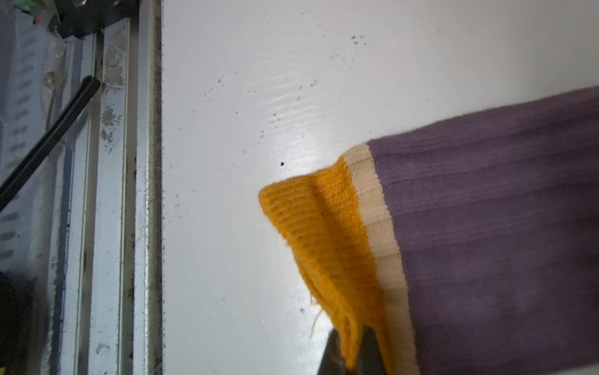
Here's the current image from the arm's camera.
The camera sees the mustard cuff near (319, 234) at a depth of 11.6 centimetres.
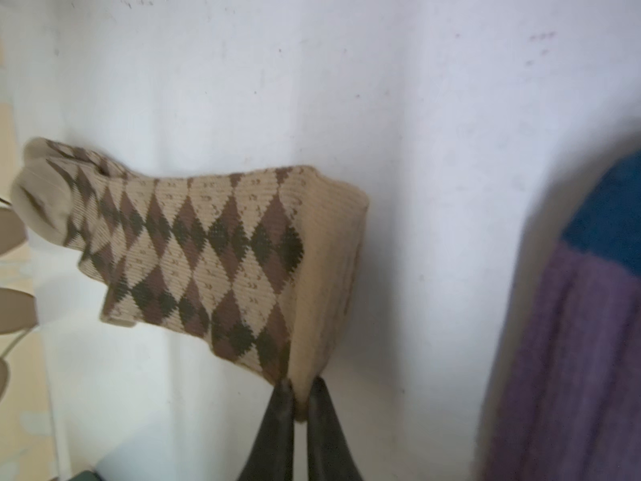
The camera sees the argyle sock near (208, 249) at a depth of 13.0 centimetres.
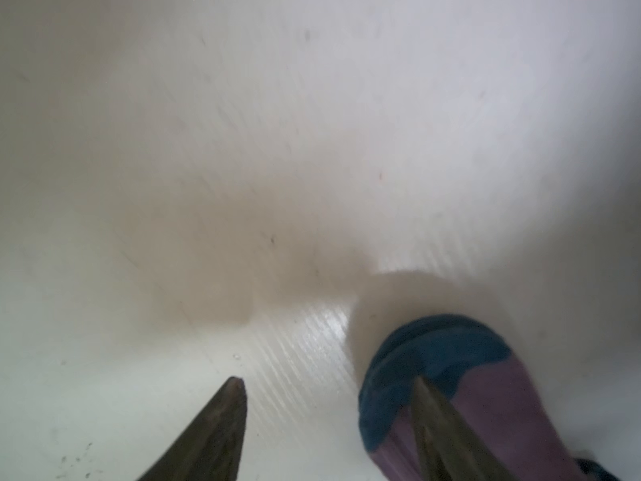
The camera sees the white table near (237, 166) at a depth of 9.8 centimetres.
